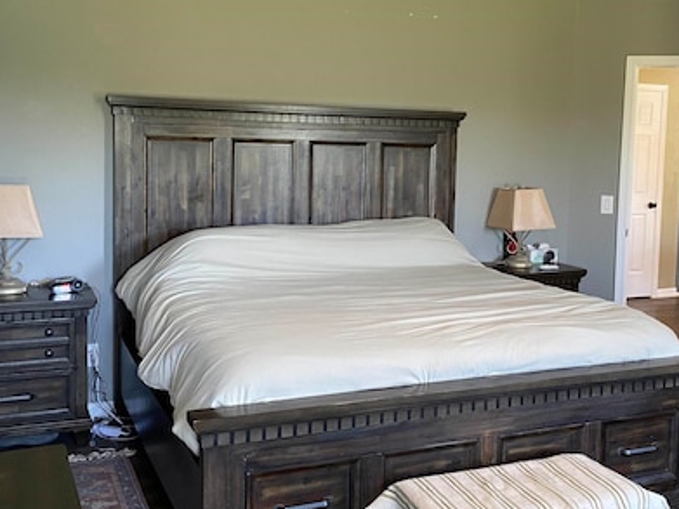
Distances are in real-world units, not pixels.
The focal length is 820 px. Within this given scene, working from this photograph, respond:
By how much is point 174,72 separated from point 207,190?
2.12ft

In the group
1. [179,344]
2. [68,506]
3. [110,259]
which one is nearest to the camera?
[68,506]

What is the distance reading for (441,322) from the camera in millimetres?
3076

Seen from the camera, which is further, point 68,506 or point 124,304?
point 124,304

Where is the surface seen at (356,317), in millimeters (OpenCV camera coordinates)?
(69, 236, 3138)

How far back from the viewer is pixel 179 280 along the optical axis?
12.4 ft

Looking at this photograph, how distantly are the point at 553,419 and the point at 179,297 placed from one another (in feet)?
5.30

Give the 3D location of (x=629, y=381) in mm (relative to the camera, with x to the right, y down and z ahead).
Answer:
(1066, 466, 2963)

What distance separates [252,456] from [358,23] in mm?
2904

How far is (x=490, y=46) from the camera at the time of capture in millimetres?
4982

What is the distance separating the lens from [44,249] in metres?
4.25

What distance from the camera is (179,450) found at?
2.92 m

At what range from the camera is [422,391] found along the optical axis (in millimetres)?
2698

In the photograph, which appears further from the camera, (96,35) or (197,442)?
(96,35)

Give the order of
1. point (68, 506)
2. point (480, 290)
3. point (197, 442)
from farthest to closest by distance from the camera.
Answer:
point (480, 290) → point (197, 442) → point (68, 506)

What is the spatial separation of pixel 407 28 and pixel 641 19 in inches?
59.4

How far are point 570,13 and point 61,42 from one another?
10.0 ft

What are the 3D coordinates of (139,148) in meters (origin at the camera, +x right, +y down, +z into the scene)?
(-1.02, -0.55, 4.27)

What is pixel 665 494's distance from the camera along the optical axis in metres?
3.10

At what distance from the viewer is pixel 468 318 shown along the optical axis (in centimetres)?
312

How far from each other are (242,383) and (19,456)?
96 centimetres

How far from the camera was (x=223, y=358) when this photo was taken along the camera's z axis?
2677 mm

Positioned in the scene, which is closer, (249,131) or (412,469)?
(412,469)
